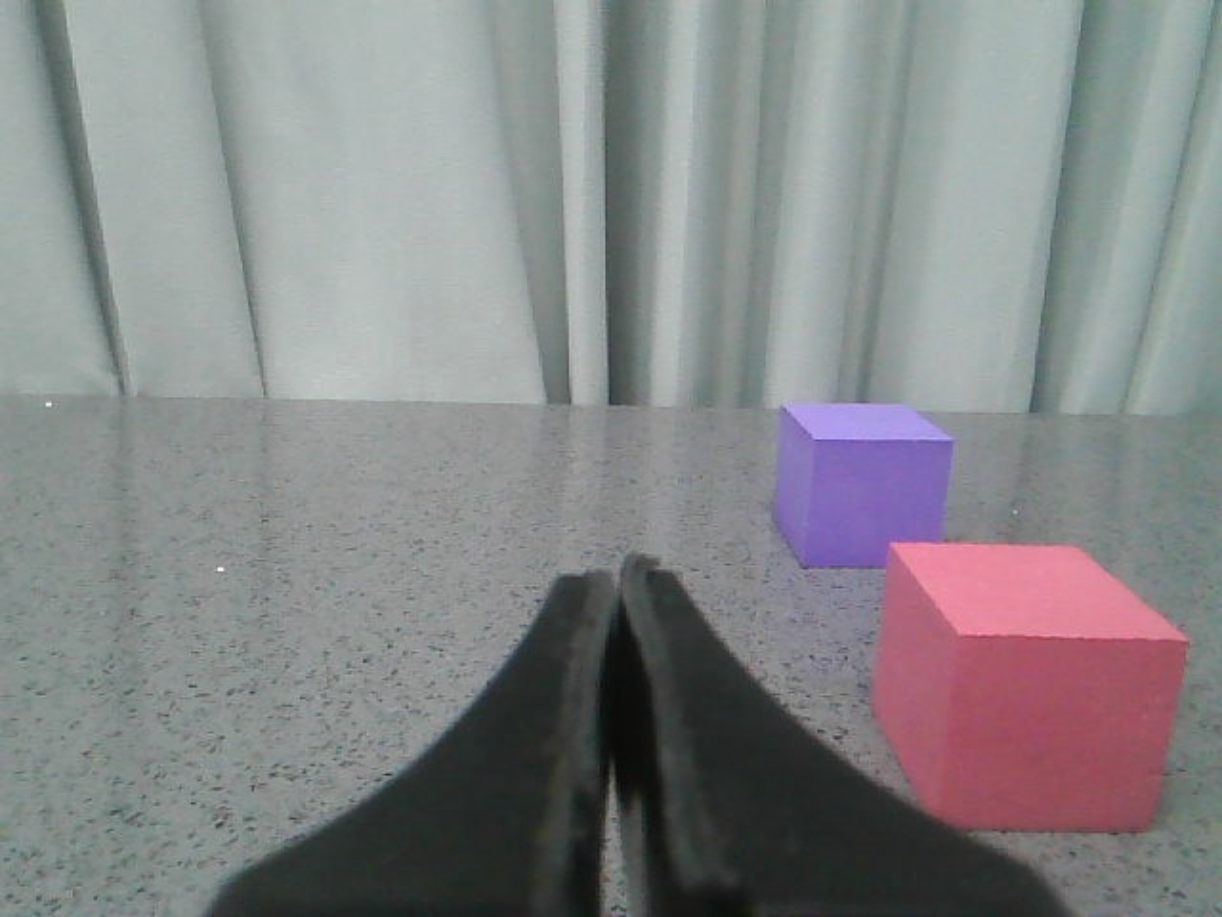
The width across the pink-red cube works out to 3.4 inches.
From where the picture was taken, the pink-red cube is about 9.5 inches away.
